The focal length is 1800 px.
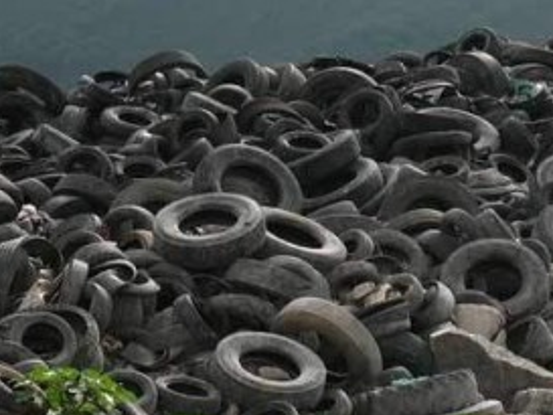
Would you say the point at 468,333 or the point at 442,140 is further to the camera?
the point at 442,140

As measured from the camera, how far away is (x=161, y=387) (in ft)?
50.8

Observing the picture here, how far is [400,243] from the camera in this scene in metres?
19.1

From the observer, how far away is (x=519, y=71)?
29239 mm

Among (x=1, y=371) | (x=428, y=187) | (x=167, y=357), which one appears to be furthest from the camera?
(x=428, y=187)

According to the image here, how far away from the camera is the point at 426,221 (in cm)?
2008

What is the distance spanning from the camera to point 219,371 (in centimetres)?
1554

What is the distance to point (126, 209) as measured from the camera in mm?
19911

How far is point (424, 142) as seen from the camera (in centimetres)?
2400

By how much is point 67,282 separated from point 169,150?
730 cm

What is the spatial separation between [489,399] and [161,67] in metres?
15.0

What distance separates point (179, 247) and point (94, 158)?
564 centimetres

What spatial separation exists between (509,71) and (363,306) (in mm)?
12856

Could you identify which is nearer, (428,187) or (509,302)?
(509,302)

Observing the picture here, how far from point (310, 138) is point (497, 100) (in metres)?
4.73

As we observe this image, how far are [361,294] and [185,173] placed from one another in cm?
537

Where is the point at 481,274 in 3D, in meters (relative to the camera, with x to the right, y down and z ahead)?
(2.14, 0.70, 18.70)

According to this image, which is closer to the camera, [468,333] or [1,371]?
[1,371]

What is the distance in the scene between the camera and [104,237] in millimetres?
19844

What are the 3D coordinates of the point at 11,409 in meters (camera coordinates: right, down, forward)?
(-1.94, 1.48, 13.24)

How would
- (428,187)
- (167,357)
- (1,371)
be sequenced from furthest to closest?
1. (428,187)
2. (167,357)
3. (1,371)

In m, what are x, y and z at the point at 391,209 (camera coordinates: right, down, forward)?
(1.37, 0.02, 21.22)

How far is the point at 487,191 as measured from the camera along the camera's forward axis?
22439 mm
